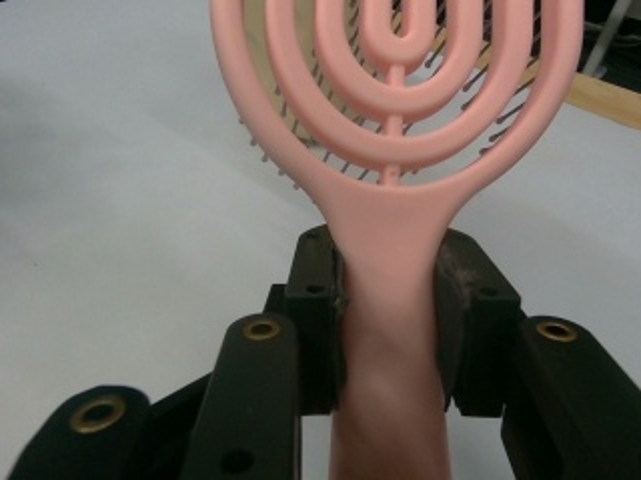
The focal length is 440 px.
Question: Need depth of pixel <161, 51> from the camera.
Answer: 383 mm

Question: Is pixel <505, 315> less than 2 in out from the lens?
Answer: No

